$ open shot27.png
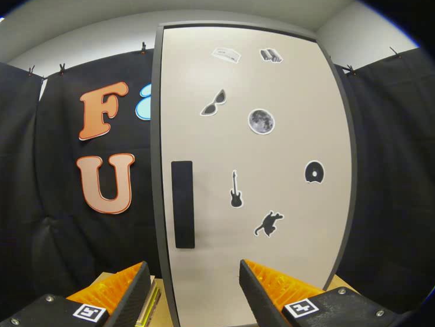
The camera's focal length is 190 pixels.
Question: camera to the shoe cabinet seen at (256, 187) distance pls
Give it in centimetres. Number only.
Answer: 28.8

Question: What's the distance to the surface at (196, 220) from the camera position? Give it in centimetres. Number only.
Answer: 28.4

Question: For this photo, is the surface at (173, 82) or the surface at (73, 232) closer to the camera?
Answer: surface at (173, 82)

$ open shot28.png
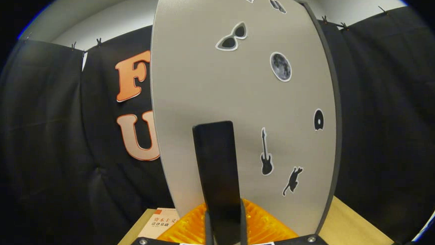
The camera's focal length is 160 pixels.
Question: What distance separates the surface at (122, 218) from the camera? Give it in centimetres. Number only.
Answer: 78.5

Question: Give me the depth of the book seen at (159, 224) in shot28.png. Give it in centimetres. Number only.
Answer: 51.4

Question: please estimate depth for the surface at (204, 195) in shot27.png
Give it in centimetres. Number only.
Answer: 28.4

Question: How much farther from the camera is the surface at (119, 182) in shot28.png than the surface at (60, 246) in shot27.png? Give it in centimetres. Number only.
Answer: 20.7

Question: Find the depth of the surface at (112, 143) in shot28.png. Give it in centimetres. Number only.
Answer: 86.2

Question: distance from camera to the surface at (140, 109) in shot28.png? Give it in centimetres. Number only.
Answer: 82.9

